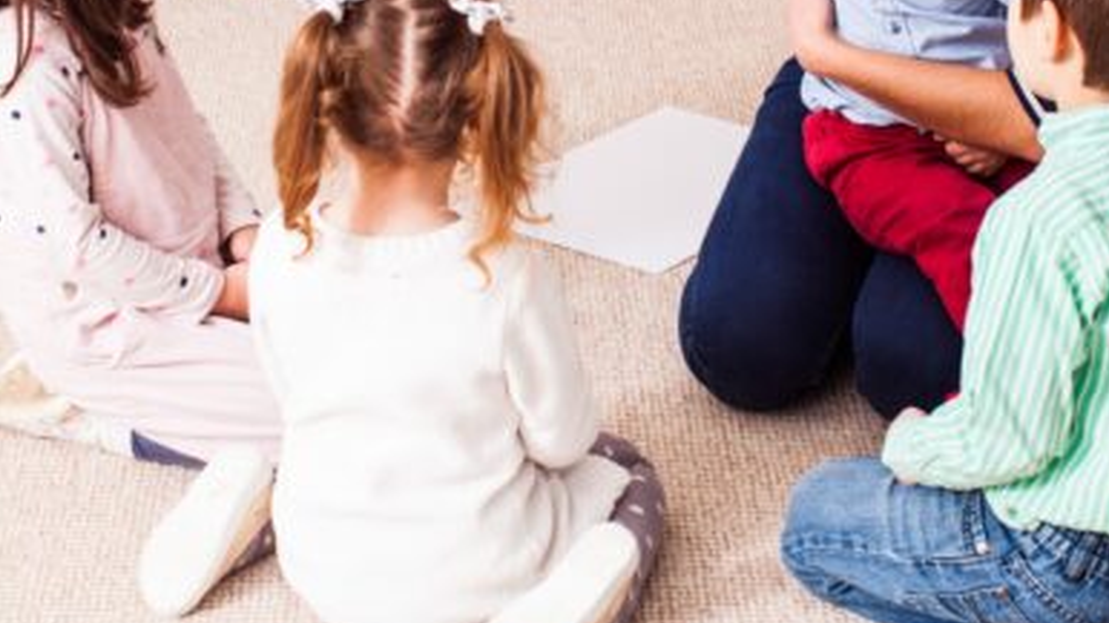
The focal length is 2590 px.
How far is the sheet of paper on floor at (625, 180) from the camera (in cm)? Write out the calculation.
Edges: (549, 165), (709, 224)
Actual size ≈ 19.0 cm
Size in pixels = √((709 - 549)² + (224 - 165)²) = 171 px
Depth = focal length × actual size / size in pixels = 2590 × 19.0 / 171 = 287.8 cm
